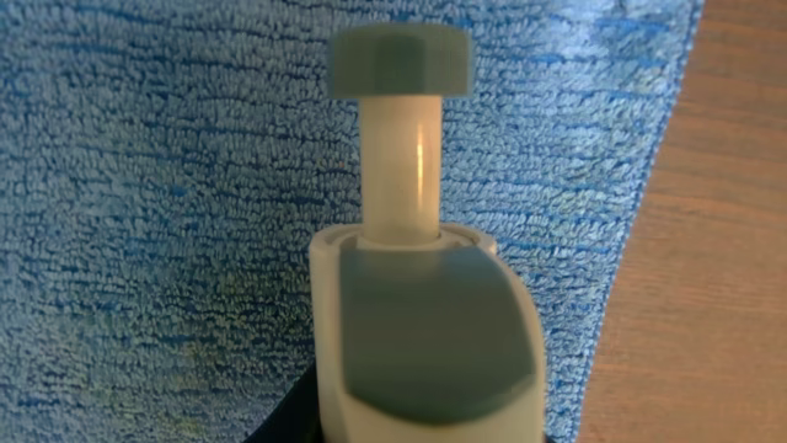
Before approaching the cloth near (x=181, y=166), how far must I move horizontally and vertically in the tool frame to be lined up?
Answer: left 4.8 cm, up 4.6 cm
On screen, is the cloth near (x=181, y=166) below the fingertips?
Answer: no
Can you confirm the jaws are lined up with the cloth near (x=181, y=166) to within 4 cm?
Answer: no
